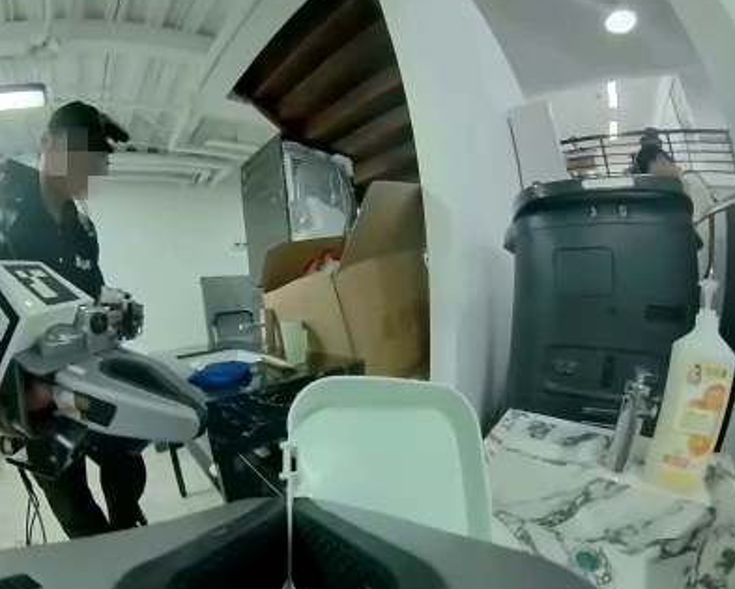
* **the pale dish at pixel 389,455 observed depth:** 0.121m
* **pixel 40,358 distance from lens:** 0.106m
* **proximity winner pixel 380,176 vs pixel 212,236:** pixel 380,176
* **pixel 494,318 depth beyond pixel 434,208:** 0.259m
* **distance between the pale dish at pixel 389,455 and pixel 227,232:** 3.367m
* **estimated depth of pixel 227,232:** 2.989m
